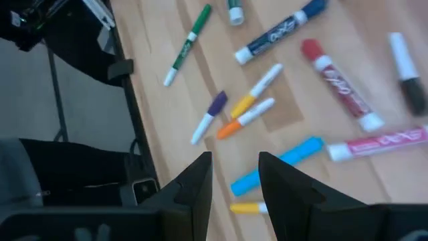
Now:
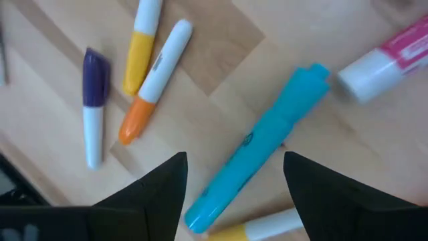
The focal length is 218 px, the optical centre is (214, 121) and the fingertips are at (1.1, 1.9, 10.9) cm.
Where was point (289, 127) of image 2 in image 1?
[299, 159]
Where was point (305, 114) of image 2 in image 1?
[307, 156]
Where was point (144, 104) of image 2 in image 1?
[238, 125]
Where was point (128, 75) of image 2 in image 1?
[236, 110]
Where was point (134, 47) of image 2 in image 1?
[245, 99]
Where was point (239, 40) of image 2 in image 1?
[291, 115]
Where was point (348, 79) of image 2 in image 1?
[330, 150]
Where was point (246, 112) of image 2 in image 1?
[282, 147]
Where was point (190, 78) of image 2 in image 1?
[263, 122]
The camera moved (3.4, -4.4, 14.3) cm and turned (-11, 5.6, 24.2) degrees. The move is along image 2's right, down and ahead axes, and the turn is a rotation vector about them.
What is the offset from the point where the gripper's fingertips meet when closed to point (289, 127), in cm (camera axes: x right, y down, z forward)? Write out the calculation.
Match in image 1: (299, 159)
Lens distortion: small
Without the rotation = (299, 159) rotated by (11, -5.6, -24.2) degrees = (275, 85)
Parallax in y = 85 - 127 = -42 px
Pixels from centre = 85 - 121 = -36 px
Depth = (focal length * move down - pixels from centre * move ahead) / parallax = (218 * (-4.4) - (-36) * 14.3) / (-42) = (-959.2 - (-514.8)) / (-42) = -444.4 / (-42) = 10.6 cm
Right of the camera = (x - centre x) * depth / focal length = (289 - 214) * 10.6 / 218 = 3.6 cm
Down from the camera = (y - centre y) * depth / focal length = (127 - 121) * 10.6 / 218 = 0.3 cm
Offset = (right, down, depth) - fingertips = (3.6, 0.3, 10.6) - (1.1, 1.9, 10.9) = (2.5, -1.6, -0.3) cm
Would the fingertips close on that exact spot? maybe
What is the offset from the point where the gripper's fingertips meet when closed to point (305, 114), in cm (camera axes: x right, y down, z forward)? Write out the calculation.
Match in image 1: (307, 156)
Lens distortion: small
Without the rotation = (307, 156) rotated by (11, -5.6, -24.2) degrees = (281, 79)
Parallax in y = 79 - 114 = -35 px
Pixels from centre = 79 - 121 = -42 px
Depth = (focal length * move down - pixels from centre * move ahead) / parallax = (218 * (-4.4) - (-42) * 14.3) / (-35) = (-959.2 - (-600.6)) / (-35) = -358.6 / (-35) = 10.2 cm
Right of the camera = (x - centre x) * depth / focal length = (305 - 214) * 10.2 / 218 = 4.3 cm
Down from the camera = (y - centre y) * depth / focal length = (114 - 121) * 10.2 / 218 = -0.3 cm
Offset = (right, down, depth) - fingertips = (4.3, -0.3, 10.2) - (1.1, 1.9, 10.9) = (3.2, -2.2, -0.7) cm
Would the fingertips close on that exact spot? no
